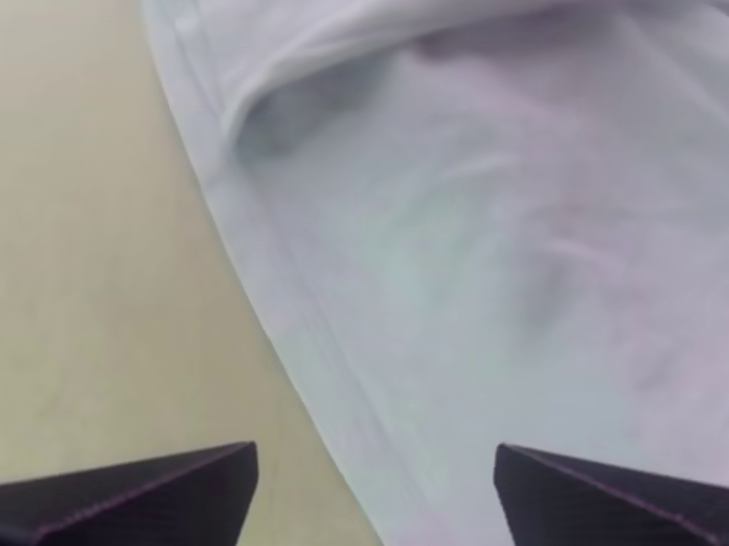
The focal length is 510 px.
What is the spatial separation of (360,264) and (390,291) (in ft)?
0.04

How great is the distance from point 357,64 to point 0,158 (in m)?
0.15

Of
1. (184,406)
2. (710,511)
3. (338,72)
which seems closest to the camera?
(710,511)

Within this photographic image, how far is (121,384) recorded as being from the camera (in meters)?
0.15

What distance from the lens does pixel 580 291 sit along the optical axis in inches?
6.65

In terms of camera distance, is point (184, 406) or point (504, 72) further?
point (504, 72)

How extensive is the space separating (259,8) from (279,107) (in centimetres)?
5.7

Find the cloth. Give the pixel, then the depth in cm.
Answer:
(583, 244), 17.4 cm

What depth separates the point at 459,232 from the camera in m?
0.17

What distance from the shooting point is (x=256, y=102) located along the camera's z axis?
18.0 centimetres

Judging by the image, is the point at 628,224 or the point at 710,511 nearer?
the point at 710,511

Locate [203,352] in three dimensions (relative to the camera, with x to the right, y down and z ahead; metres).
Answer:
(-0.052, 0.025, 0.154)

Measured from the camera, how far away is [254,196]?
17.0 cm

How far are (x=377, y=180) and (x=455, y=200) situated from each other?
28 mm

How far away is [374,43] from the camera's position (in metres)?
0.19

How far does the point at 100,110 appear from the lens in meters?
0.18

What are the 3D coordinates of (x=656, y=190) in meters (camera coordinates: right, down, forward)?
(0.121, -0.038, 0.184)

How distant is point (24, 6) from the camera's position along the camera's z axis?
19.3 centimetres
